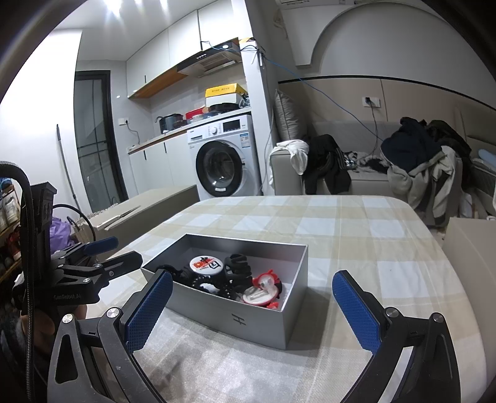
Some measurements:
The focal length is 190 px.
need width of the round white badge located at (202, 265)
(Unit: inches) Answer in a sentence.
The real width of the round white badge located at (202, 265) is roughly 1.7 inches.
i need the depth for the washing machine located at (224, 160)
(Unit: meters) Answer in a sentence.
Looking through the camera, the washing machine located at (224, 160) is about 1.533 meters away.
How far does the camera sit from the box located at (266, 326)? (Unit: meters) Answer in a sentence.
The distance from the camera to the box located at (266, 326) is 0.140 meters.
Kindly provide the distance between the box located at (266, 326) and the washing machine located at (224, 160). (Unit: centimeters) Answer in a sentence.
The real-world distance between the box located at (266, 326) and the washing machine located at (224, 160) is approximately 151.9 centimeters.
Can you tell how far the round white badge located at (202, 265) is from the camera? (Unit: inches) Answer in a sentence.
In camera coordinates, the round white badge located at (202, 265) has a depth of 9.0 inches.
